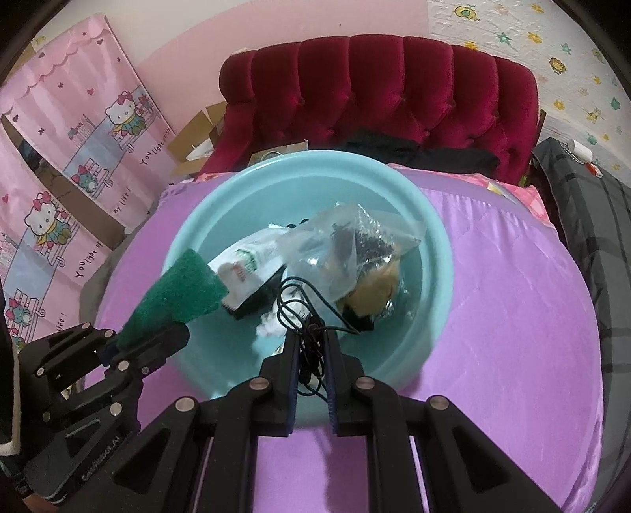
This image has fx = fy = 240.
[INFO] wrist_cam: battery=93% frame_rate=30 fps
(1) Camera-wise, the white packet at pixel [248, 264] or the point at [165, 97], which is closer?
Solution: The white packet at pixel [248, 264]
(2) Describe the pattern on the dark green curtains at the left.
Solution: The curtains are pink, with Hello Kitty pictures.
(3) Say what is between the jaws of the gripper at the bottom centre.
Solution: a thin black cable
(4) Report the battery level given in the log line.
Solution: 93%
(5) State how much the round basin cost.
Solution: The photo can't tell us what the basin cost.
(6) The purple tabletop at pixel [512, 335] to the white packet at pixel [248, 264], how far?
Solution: Around 11.4 inches
